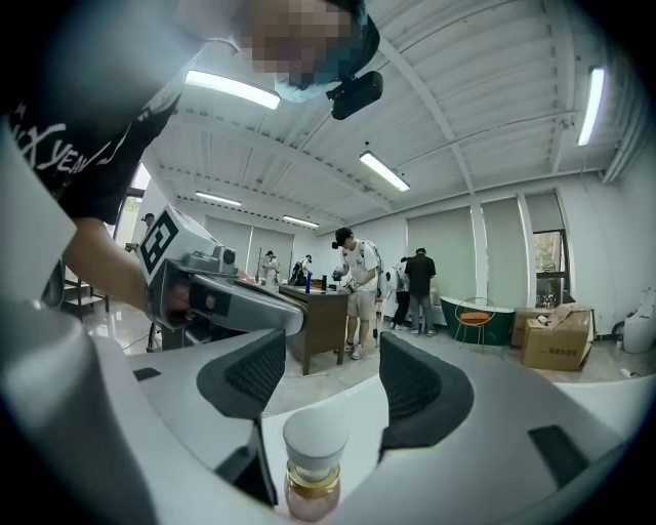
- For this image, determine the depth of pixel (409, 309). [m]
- 2.77 m
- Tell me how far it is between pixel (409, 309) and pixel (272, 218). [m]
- 4.63 m
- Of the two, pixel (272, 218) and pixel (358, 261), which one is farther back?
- pixel (272, 218)
